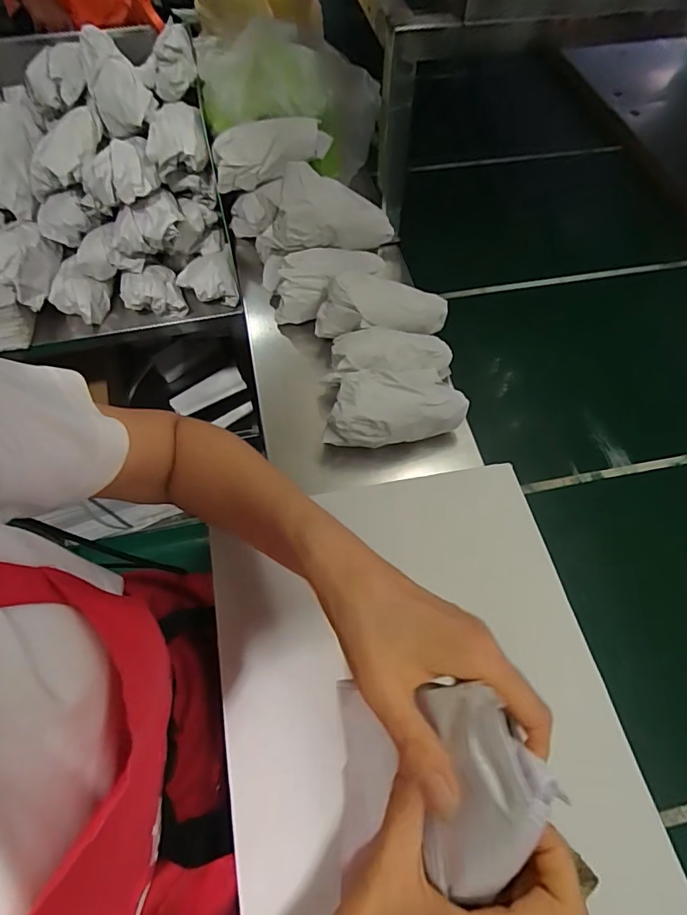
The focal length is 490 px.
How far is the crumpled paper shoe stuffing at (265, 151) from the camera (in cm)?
66.3
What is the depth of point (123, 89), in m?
0.643
